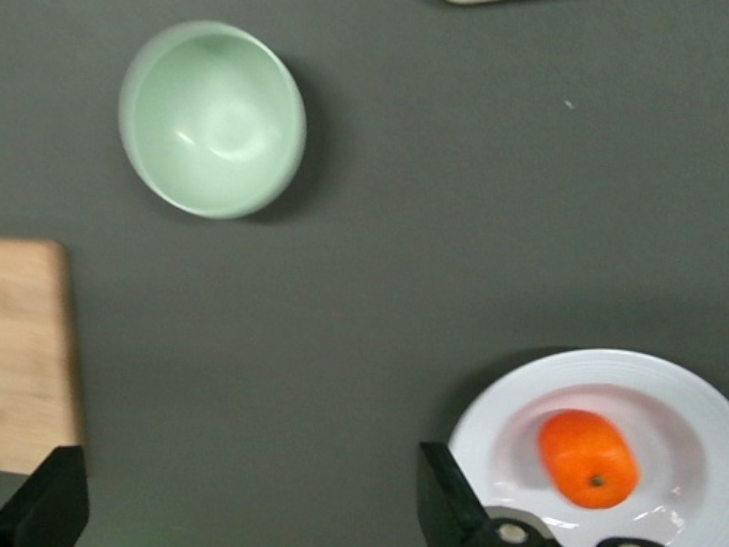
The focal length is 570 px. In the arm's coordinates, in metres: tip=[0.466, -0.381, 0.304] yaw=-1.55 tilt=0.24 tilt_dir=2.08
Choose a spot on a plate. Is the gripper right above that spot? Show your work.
Plate: pixel (688, 505)
Going straight down, the gripper lands at: (355, 267)
Gap right in the image ≈ 0.258 m
Gap up in the image ≈ -0.179 m
Image right, in the arm's axes = (cos(yaw), sin(yaw)) = (cos(-1.55), sin(-1.55)) = (0.021, -1.000)
Image up, in the arm's axes = (-sin(yaw), cos(yaw)) = (1.000, 0.021)
Move = gap right · image right + gap up · image up = 0.258 · (0.021, -1.000) + (-0.179) · (1.000, 0.021) = (-0.174, -0.262) m
New position = tip + move = (0.466, -0.381) + (-0.174, -0.262) = (0.292, -0.643) m
Distance to move = √((-0.174)² + (-0.262)²) = 0.315 m
Lined up (within 0.02 m)? 0.315 ≥ 0.02, so no
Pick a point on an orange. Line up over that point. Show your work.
Orange: pixel (588, 458)
Going straight down, the gripper lands at: (355, 267)
Gap right in the image ≈ 0.172 m
Gap up in the image ≈ -0.127 m
Image right, in the arm's axes = (cos(yaw), sin(yaw)) = (cos(-1.55), sin(-1.55)) = (0.021, -1.000)
Image up, in the arm's axes = (-sin(yaw), cos(yaw)) = (1.000, 0.021)
Move = gap right · image right + gap up · image up = 0.172 · (0.021, -1.000) + (-0.127) · (1.000, 0.021) = (-0.123, -0.175) m
New position = tip + move = (0.466, -0.381) + (-0.123, -0.175) = (0.343, -0.556) m
Distance to move = √((-0.123)² + (-0.175)²) = 0.214 m
Lined up to begin with (within 0.02 m)? 0.214 ≥ 0.02, so no
